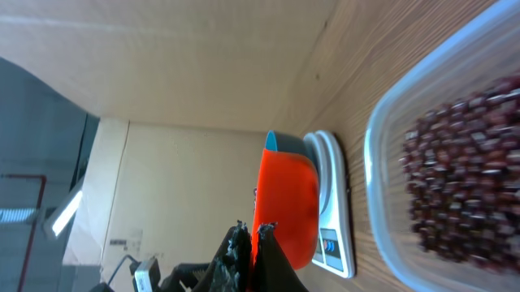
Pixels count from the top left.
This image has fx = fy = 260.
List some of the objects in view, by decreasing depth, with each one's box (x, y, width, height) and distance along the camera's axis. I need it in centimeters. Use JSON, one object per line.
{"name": "blue cup", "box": [265, 131, 53, 39], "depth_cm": 39.0}
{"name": "white digital kitchen scale", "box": [304, 131, 51, 147], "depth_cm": 37.1}
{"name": "clear plastic container", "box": [364, 0, 156, 291], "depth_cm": 11.1}

